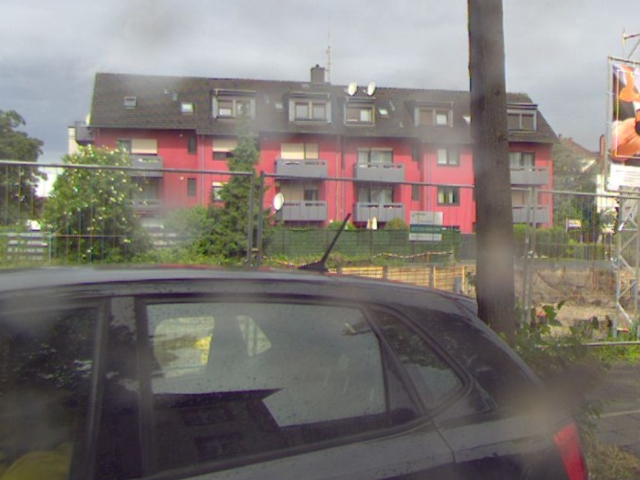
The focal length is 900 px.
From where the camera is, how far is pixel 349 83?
227 ft

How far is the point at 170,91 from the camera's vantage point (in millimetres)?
64762

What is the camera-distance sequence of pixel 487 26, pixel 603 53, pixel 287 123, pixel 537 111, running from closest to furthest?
1. pixel 487 26
2. pixel 603 53
3. pixel 287 123
4. pixel 537 111

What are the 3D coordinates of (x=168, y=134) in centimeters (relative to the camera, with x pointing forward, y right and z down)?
(6204, -1030, -694)

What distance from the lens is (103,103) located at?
61.9 m

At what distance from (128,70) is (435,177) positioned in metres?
59.9

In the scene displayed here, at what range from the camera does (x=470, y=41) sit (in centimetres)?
615

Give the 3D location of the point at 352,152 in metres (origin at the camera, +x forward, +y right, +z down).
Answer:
(65.30, 2.45, -6.15)

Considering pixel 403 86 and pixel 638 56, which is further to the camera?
pixel 403 86

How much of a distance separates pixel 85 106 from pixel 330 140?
17375mm

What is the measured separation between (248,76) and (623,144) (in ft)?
183

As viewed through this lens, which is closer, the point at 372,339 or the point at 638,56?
the point at 372,339

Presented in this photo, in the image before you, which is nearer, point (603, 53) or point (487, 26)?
point (487, 26)

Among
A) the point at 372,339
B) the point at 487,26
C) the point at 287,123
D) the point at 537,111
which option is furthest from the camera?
the point at 537,111

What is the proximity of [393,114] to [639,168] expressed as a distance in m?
52.5

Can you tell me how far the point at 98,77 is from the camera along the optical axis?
2559 inches

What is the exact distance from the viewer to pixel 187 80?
2617 inches

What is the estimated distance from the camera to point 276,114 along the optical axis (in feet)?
208

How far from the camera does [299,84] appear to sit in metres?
63.4

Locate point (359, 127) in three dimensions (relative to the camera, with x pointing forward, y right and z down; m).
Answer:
(64.64, 2.84, -7.85)

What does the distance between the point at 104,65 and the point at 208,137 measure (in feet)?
35.8

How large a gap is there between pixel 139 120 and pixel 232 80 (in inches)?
341

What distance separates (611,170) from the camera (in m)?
14.5
